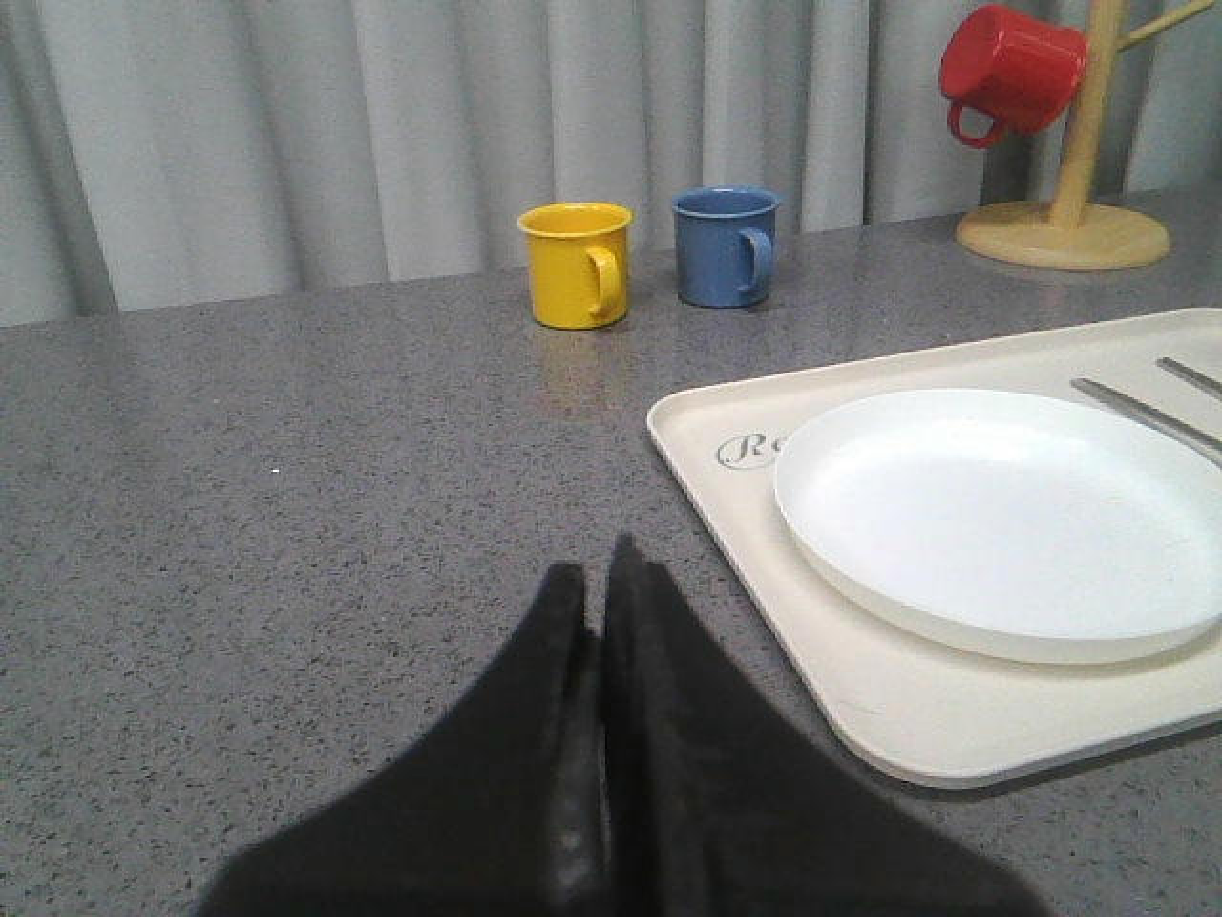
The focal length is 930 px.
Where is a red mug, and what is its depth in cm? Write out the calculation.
Pixel: (1012, 65)
Opposite edges: (941, 61), (1068, 102)
Apparent size = √((1068 - 941)² + (102 - 61)²) = 133 px
Physical size ≈ 9.5 cm
Depth = focal length · physical size / apparent size = 930 · 9.5 / 133 = 66.4 cm
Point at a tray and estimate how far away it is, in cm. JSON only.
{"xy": [936, 715], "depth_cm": 31.0}
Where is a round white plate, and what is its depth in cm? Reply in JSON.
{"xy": [1003, 524], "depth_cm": 40.1}
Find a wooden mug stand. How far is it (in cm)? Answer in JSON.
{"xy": [1072, 234], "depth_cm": 72.5}
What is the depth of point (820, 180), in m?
0.789
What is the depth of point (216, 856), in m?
0.277
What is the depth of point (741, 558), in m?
0.389
